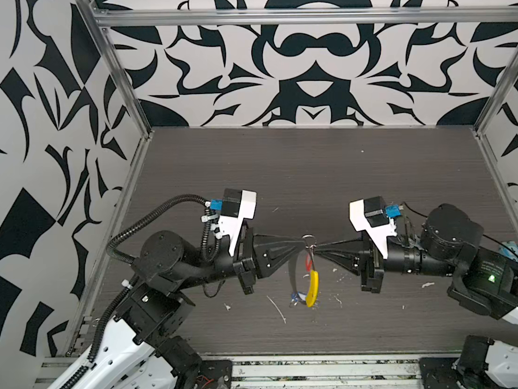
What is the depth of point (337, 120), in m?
1.25
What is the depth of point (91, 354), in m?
0.46
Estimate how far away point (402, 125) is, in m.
1.26
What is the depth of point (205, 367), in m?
0.76
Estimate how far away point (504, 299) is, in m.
0.46
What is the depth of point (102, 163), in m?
1.00
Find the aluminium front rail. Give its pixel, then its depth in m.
(285, 377), 0.762 m
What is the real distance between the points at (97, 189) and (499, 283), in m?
0.99
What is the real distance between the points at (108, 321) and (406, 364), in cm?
62.1
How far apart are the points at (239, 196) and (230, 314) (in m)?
0.48
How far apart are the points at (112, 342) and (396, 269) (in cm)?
40.1
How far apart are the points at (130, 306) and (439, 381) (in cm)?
64.1
